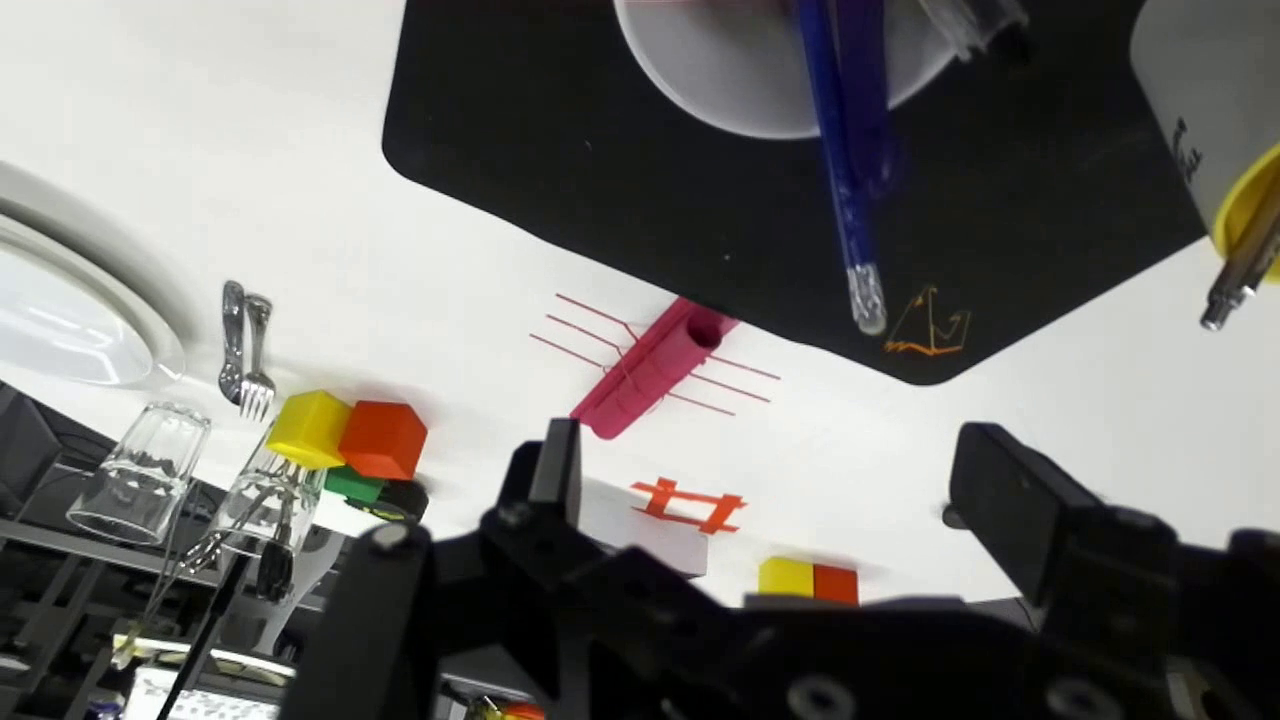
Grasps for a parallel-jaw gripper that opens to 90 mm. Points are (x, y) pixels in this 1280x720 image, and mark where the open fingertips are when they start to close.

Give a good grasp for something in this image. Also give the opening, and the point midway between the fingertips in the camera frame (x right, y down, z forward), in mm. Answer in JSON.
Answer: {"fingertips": [[611, 348], [683, 385]], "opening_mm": 62, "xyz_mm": [5, 3, 502]}

